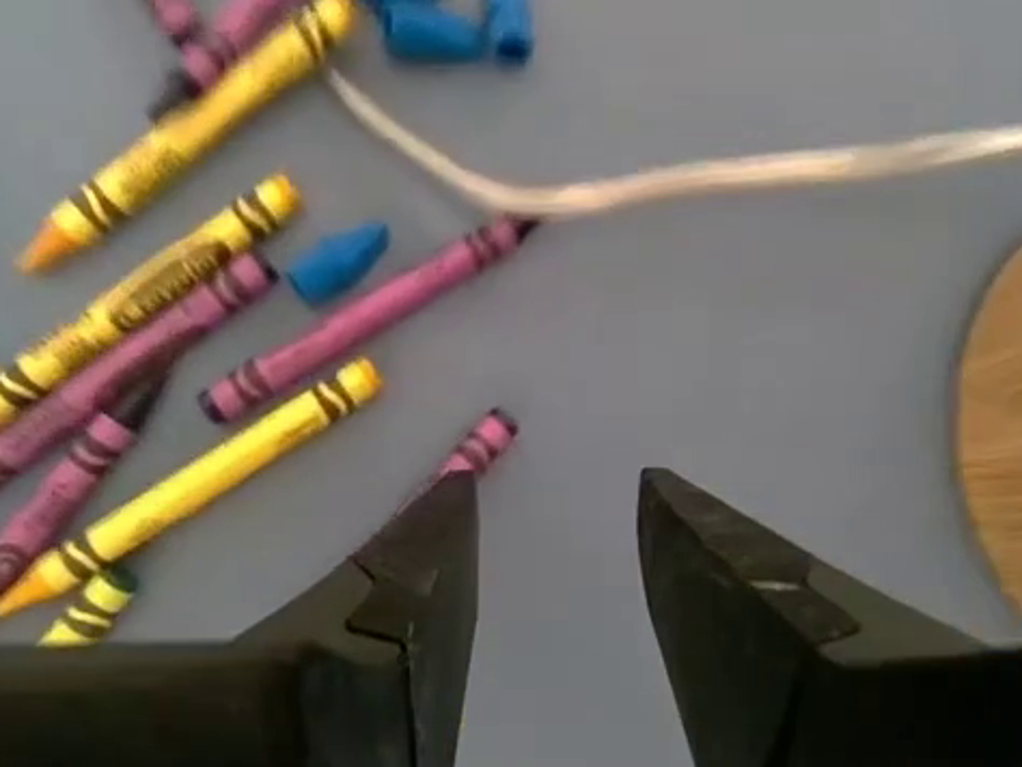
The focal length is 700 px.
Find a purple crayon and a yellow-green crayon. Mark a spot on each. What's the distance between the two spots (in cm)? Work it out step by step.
Purple crayon: pixel (374, 311), depth ~ 15.6 cm
Yellow-green crayon: pixel (171, 272), depth ~ 15.1 cm
Difference across the image ~ 4.4 cm
Depth difference = 15.6 - 15.1 = 0.5 cm
Distance = sqrt(difference across the image**2 + depth difference**2) = sqrt(4.4**2 + 0.5**2) = 4.4 cm
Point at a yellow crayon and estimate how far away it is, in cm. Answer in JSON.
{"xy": [171, 503], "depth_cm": 14.7}
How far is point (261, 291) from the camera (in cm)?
15.7
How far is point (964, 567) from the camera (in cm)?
17.7
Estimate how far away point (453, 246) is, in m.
0.161
